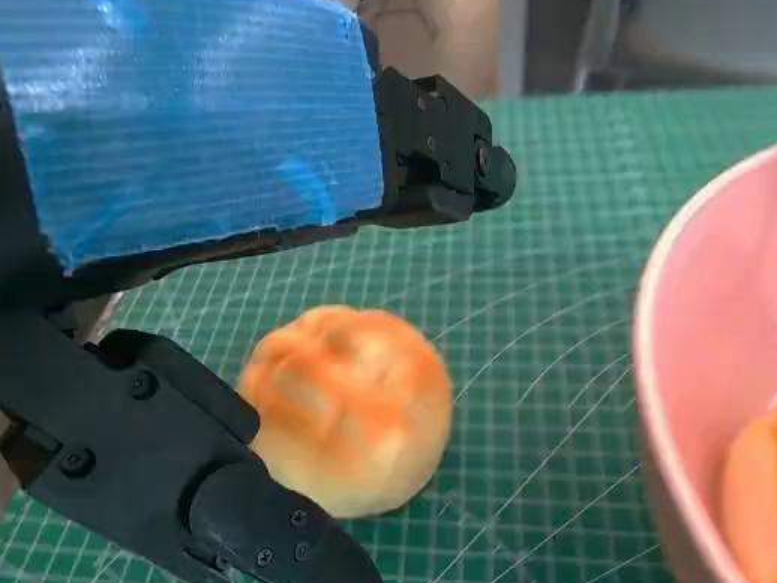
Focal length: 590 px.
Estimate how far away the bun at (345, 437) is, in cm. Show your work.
Real span ~ 7.0 cm
Endpoints: (345, 306), (345, 517)
Apparent span = 517 - 306 = 211 px
Distance = focal length * real span / apparent span = 590 * 7.0 / 211 = 19.6 cm
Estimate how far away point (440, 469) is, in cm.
21.6
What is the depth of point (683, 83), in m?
0.92
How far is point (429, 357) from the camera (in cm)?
19.7
